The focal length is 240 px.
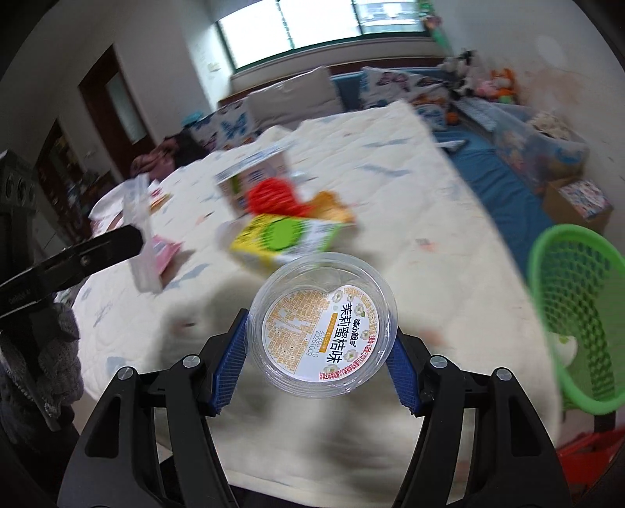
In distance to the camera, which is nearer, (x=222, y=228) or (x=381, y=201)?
(x=381, y=201)

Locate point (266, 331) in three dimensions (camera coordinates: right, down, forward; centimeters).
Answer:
(-2.2, 3.7, 10.6)

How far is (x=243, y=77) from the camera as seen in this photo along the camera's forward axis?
1877 millimetres

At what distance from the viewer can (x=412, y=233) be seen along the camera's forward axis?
0.765 ft

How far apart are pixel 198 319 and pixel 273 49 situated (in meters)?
2.643

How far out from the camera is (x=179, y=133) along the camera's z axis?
5.266 ft

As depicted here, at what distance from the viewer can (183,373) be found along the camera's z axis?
0.212 feet

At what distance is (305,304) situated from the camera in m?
0.112

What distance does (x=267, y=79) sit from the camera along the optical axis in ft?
6.199

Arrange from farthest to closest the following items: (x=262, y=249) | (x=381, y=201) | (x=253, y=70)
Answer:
(x=253, y=70), (x=381, y=201), (x=262, y=249)

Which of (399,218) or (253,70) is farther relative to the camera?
(253,70)

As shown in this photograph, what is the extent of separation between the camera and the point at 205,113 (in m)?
1.663

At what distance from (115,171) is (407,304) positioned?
331.8 centimetres

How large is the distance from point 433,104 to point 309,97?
0.791 m

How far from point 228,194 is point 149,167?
5.528ft

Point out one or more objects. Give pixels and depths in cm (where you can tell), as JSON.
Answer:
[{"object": "green mesh basket", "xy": [574, 321]}, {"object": "yellow-green box", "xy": [285, 238], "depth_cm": 20.5}, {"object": "orange label", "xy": [323, 330], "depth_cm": 10.1}]

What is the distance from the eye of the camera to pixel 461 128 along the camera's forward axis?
1093mm

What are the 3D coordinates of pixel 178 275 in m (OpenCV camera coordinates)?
(-0.184, 0.032, 0.289)
